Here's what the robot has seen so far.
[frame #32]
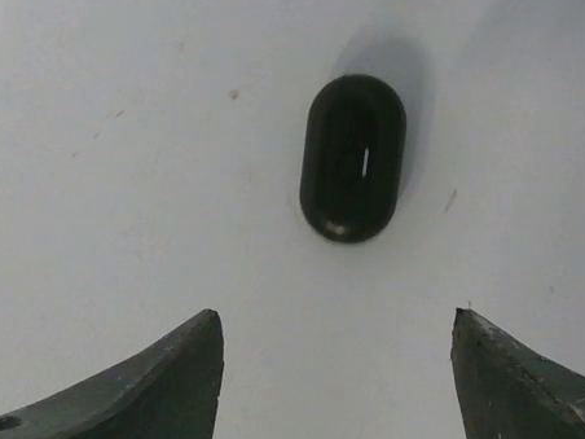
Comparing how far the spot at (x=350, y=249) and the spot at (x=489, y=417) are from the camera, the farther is the spot at (x=350, y=249).
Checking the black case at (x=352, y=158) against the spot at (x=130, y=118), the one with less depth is the black case at (x=352, y=158).
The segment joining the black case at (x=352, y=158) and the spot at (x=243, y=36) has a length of 7.9 cm.
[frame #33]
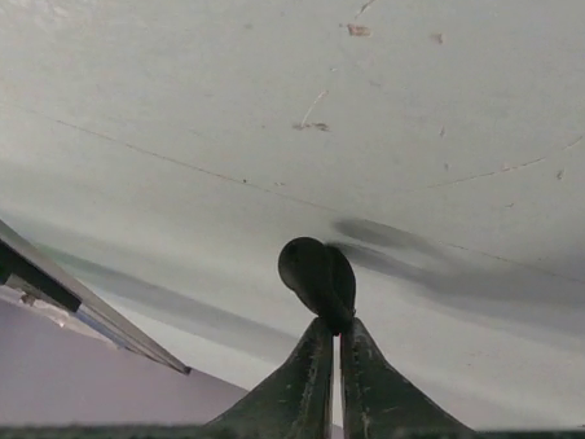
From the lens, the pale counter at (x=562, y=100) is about 7.0 cm away.
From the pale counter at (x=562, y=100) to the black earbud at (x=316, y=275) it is 7.5 cm.
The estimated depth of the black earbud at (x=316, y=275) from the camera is 13.3 cm.
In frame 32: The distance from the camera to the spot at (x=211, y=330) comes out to 13.3 cm.
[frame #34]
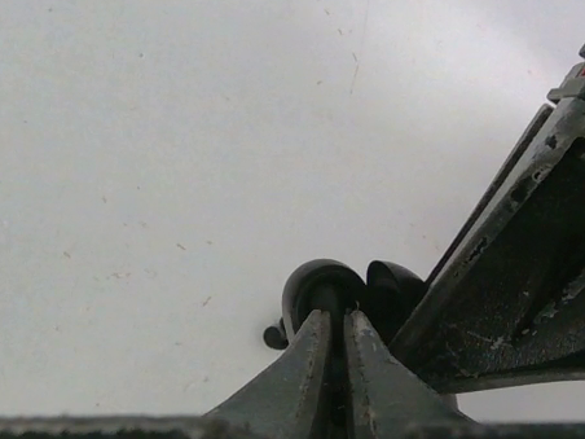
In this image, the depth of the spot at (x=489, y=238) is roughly 11.6 cm.
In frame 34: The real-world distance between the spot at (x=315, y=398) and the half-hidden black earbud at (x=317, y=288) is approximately 6.4 cm.
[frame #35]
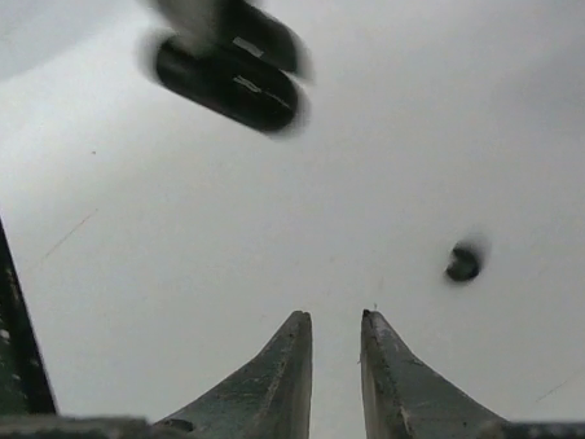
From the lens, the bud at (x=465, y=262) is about 36.3 cm away.
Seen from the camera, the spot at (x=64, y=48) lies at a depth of 46.9 cm.
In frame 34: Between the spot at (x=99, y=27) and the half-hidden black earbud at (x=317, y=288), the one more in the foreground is the half-hidden black earbud at (x=317, y=288).
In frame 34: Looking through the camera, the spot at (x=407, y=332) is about 13.3 cm away.
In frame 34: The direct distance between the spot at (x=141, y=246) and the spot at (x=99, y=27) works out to 12.0 cm.
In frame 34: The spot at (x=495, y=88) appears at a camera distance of 45.6 cm.
